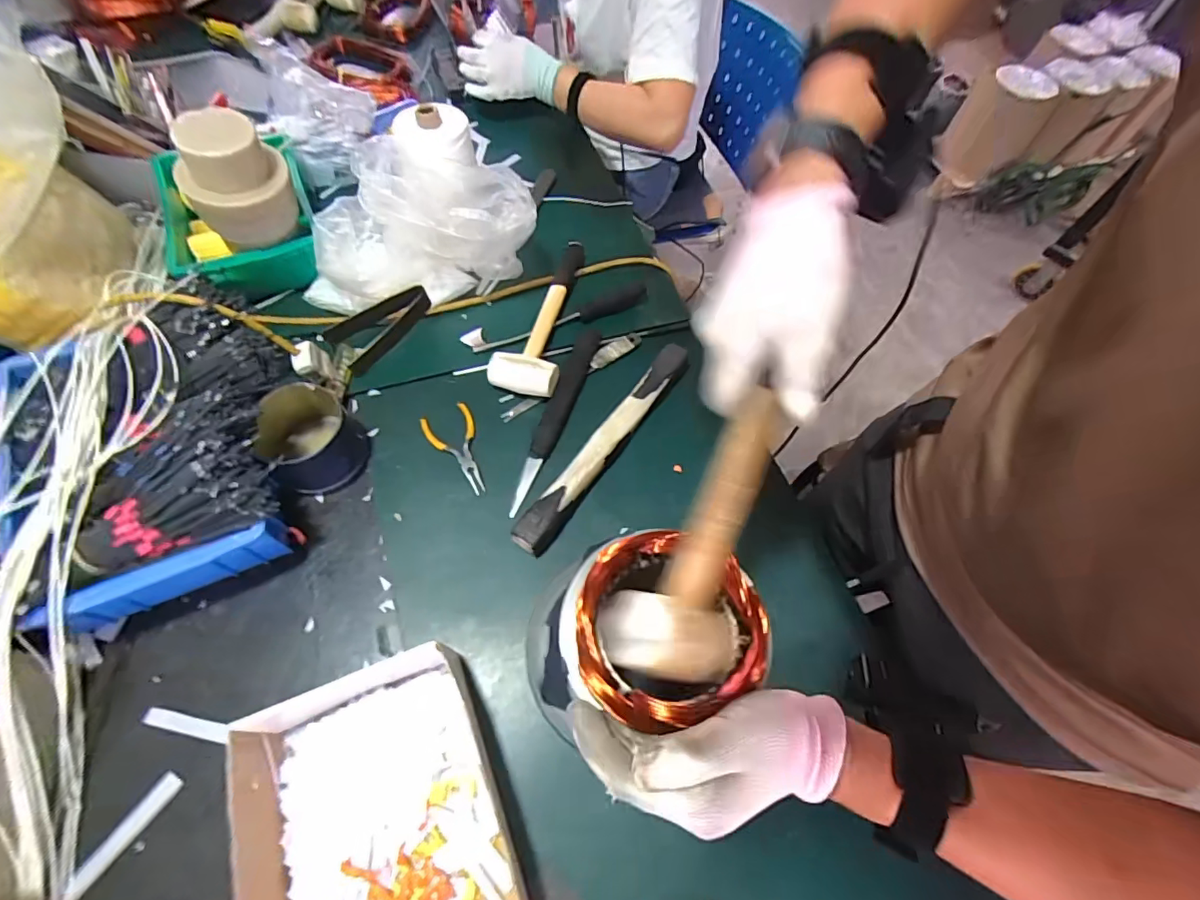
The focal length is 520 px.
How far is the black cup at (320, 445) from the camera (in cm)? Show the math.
Edge pixels: (254, 443), (372, 443)
True span ≈ 12.7 cm
Span in the image = 372 - 254 = 118 px
Depth = focal length * true span / span in the image = 520 * 12.7 / 118 = 56.0 cm
